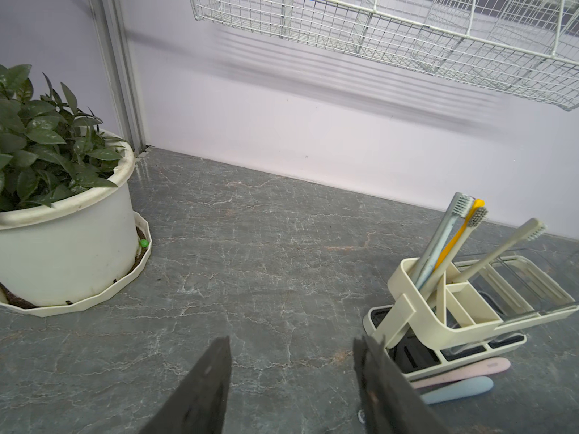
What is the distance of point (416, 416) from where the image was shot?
62 millimetres

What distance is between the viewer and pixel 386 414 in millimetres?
73

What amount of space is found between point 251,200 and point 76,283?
0.941 ft

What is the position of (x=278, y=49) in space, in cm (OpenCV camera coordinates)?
(-2.2, -30.1, 46.4)

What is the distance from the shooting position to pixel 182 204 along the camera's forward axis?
43.8 cm

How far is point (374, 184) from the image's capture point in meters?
0.602

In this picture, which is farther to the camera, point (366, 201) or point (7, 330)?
point (366, 201)

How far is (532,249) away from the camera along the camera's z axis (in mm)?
546

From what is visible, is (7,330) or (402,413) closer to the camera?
(402,413)

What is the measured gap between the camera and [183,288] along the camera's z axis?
32.3 centimetres

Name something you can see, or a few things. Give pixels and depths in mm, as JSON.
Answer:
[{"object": "holder", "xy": [427, 311], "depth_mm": 232}]

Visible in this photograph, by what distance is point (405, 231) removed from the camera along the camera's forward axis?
1.650 feet

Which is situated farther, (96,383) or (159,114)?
(159,114)

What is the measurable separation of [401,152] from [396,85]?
13.6 cm

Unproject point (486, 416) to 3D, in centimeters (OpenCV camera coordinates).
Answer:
(22.4, 21.2, 27.9)

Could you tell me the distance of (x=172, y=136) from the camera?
57.3 cm

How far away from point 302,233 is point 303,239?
13 mm

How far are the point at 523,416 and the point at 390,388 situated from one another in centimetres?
36.7
